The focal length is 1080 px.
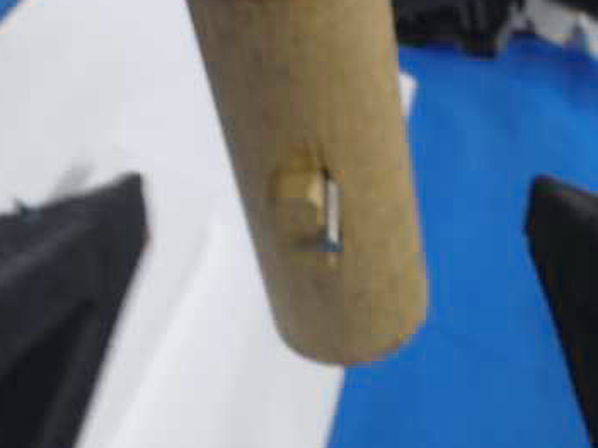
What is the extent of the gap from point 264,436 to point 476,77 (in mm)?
368

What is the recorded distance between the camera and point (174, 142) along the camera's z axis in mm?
555

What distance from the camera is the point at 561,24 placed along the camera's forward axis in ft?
2.745

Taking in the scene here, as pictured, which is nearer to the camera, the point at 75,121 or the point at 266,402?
the point at 266,402

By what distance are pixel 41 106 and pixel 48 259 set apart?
42.5 centimetres

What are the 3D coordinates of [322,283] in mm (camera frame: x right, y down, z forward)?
(5, 13, 244)

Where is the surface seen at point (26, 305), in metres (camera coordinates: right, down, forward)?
(-0.030, 0.009, 0.121)

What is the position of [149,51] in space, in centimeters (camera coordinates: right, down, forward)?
(-8.4, -9.6, 60.3)

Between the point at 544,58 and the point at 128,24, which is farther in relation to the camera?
the point at 544,58

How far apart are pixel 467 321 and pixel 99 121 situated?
210mm

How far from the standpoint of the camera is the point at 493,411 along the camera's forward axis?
51.1cm

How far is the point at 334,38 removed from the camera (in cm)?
20.7

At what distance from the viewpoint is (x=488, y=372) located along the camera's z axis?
1.732 ft

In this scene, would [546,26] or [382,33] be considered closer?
[382,33]

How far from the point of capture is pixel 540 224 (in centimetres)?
15.7

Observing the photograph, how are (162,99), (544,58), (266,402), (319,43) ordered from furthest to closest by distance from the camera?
(544,58) > (162,99) > (266,402) > (319,43)

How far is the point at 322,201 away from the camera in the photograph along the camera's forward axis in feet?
0.734

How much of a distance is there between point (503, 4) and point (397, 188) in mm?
178

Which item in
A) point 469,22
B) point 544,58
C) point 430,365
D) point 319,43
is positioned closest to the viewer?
point 319,43

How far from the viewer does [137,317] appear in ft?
1.432

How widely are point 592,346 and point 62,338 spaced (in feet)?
0.225

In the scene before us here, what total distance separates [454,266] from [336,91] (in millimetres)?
374

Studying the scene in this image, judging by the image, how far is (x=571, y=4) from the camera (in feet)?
2.994
